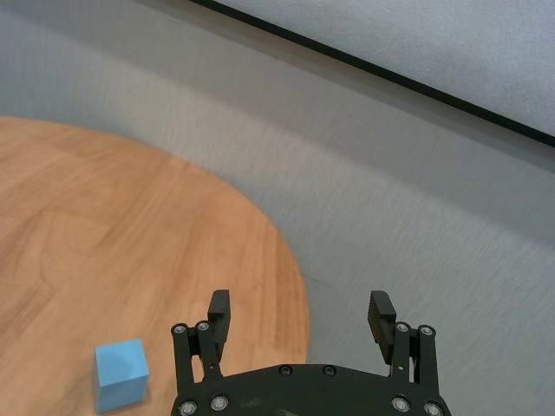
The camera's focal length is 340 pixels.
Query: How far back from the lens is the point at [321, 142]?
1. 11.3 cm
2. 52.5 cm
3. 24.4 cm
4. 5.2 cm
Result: 2
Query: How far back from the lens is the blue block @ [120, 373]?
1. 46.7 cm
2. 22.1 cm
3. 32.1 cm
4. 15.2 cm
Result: 2
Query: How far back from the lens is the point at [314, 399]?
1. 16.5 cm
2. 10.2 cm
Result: 2
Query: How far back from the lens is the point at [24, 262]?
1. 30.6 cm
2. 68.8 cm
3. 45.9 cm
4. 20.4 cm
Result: 1
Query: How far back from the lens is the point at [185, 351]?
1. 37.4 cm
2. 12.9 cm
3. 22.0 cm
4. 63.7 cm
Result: 2
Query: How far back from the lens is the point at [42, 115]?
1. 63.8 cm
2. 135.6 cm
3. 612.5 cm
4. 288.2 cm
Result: 1
